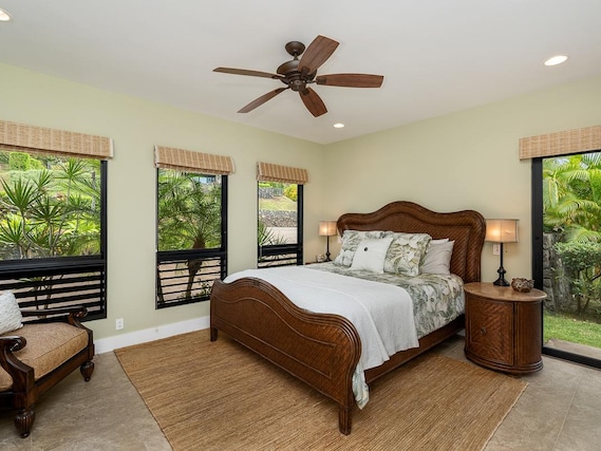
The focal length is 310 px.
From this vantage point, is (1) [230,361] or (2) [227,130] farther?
(2) [227,130]

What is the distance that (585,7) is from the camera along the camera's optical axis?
1870 millimetres

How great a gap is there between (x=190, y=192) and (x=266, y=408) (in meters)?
2.63

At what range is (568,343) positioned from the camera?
301 centimetres

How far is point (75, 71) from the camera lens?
2860 millimetres

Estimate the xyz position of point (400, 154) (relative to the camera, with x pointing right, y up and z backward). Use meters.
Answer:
(1.37, 0.97, -4.24)

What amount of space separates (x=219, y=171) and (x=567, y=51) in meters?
3.53

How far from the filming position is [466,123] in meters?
3.59

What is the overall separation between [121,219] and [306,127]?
256cm

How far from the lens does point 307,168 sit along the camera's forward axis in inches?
200

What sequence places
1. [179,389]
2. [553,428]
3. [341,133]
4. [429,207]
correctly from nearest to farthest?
[553,428]
[179,389]
[429,207]
[341,133]

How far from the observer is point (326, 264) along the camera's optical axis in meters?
4.03

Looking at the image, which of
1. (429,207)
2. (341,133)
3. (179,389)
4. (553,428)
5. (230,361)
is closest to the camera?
(553,428)

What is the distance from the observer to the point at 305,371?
2279 millimetres

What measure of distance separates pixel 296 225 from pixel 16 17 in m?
3.68

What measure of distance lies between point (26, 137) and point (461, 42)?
3.66m

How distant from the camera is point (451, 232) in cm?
362

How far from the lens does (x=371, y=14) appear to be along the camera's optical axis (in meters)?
1.98

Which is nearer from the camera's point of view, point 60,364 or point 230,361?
point 60,364

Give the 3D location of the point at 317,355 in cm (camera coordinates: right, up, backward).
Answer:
(12, -90, -217)

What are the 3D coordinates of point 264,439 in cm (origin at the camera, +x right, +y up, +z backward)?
(-21, -130, -191)

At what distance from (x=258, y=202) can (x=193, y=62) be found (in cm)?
209

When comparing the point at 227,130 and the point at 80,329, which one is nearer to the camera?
the point at 80,329
